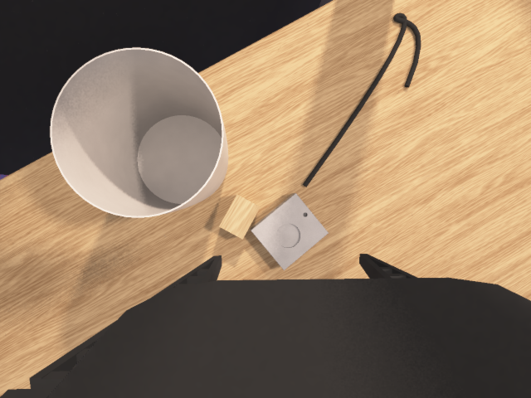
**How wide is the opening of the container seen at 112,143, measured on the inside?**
0.13 m

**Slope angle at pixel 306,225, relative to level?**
0 degrees

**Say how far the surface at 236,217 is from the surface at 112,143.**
0.16 m

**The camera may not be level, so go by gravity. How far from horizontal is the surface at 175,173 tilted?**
0 degrees

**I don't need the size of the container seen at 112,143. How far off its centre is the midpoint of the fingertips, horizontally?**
0.13 m

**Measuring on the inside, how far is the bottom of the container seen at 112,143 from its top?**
0.19 m

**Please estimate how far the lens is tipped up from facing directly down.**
3 degrees

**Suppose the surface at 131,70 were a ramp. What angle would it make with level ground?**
89 degrees

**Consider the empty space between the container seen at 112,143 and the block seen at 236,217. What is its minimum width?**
0.02 m

